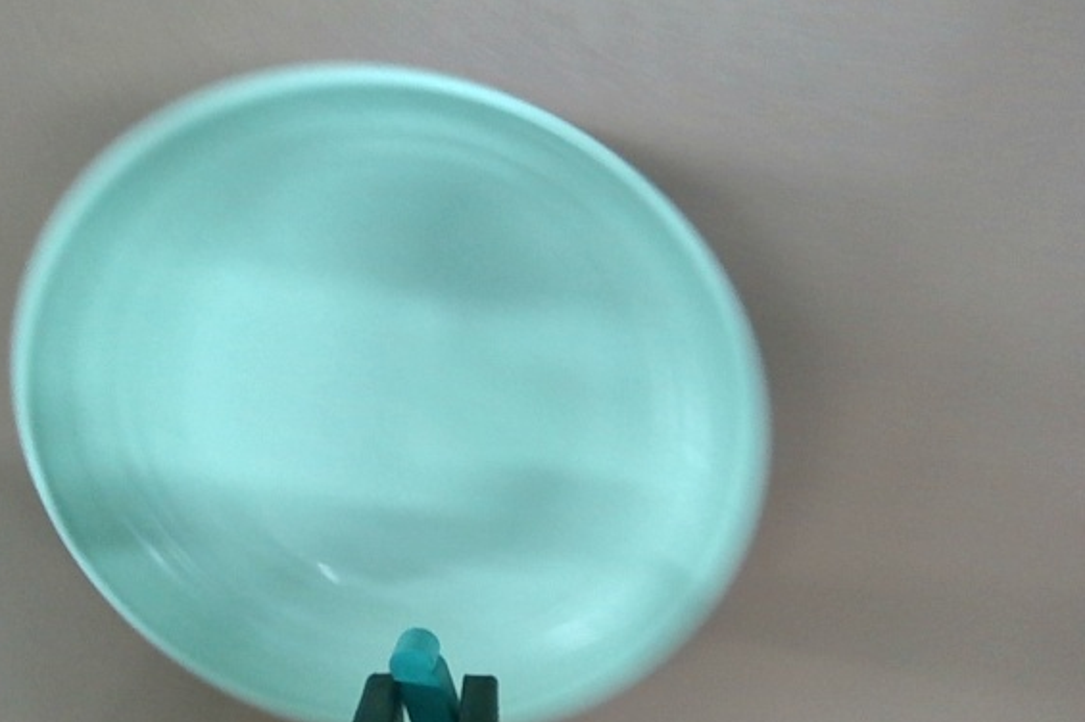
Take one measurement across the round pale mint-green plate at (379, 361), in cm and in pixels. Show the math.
Real size ≈ 19.2 cm
Edge pixels: (13, 393), (764, 400)
Apparent size = √((764 - 13)² + (400 - 393)²) = 751 px
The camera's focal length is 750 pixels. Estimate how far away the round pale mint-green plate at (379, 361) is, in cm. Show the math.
Distance = focal length · real size / apparent size = 750 · 19.2 / 751 = 19.2 cm
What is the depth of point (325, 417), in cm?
21.7
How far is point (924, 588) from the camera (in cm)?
23.9
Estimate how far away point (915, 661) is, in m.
0.253
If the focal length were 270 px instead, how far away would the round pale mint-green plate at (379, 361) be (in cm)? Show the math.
Distance = focal length · real size / apparent size = 270 · 19.2 / 751 = 6.9 cm
